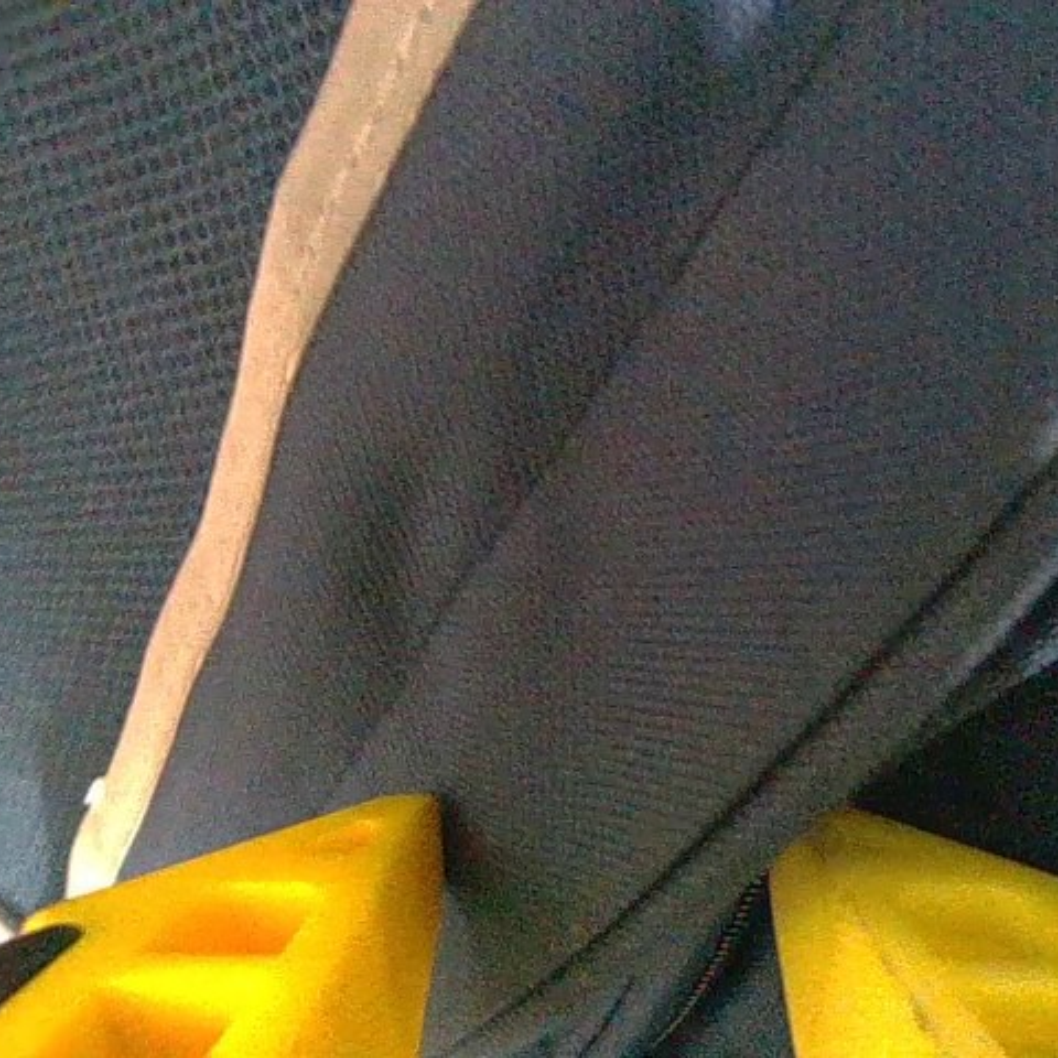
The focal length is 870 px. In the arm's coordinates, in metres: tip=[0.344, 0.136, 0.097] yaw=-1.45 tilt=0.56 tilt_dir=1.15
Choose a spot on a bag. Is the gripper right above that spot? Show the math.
Bag: at (776, 331)
Spot straight below the gripper: (607, 838)
Gap right in the image ~ 0.020 m
Gap up in the image ~ 0.053 m
Image right, in the arm's axes = (cos(yaw), sin(yaw)) = (cos(-1.45), sin(-1.45)) = (0.121, -0.993)
Image up, in the arm's axes = (-sin(yaw), cos(yaw)) = (0.993, 0.121)
Move = gap right * image right + gap up * image up = 0.020 * (0.121, -0.993) + 0.053 * (0.993, 0.121) = (0.055, -0.013) m
Target = tip + move = (0.344, 0.136) + (0.055, -0.013) = (0.399, 0.123) m
Length of the move = sqrt(0.055**2 + (-0.013)**2) = 0.057 m
Lined up (within 0.02 m)? 0.057 >= 0.02, so no
